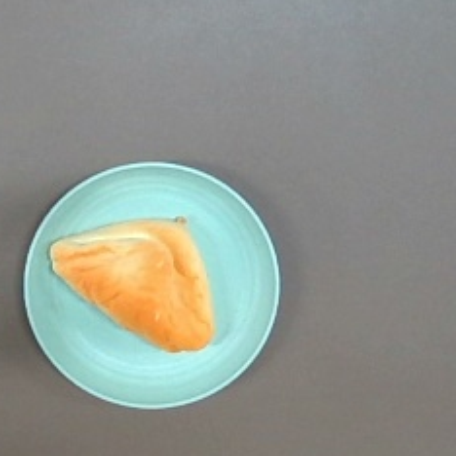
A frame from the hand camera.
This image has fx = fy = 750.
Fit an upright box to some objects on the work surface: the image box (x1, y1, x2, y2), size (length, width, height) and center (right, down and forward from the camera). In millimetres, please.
- light green plate: [23, 162, 281, 409]; [196, 196, 17]; [-61, 47, 600] mm

